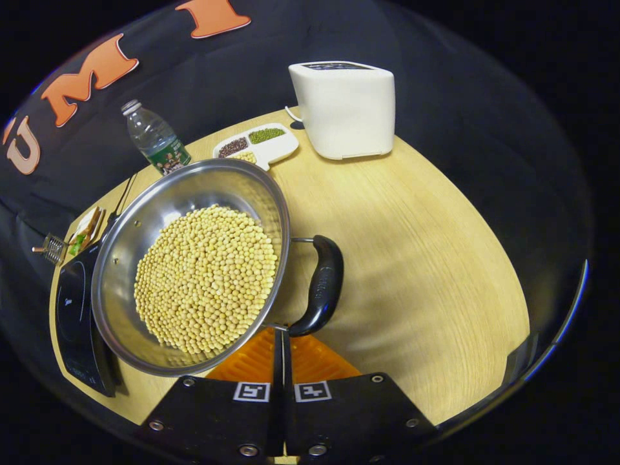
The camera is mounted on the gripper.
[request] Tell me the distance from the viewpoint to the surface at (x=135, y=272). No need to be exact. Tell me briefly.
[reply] About 20 centimeters from the camera.
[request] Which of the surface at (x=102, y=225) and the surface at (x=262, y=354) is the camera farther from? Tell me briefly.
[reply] The surface at (x=102, y=225) is more distant.
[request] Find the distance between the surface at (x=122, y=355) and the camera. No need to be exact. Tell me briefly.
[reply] The camera is 10 centimeters from the surface at (x=122, y=355).
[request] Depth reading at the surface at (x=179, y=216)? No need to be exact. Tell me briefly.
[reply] The depth is 24 centimeters.
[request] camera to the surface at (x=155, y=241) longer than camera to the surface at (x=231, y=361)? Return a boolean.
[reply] true
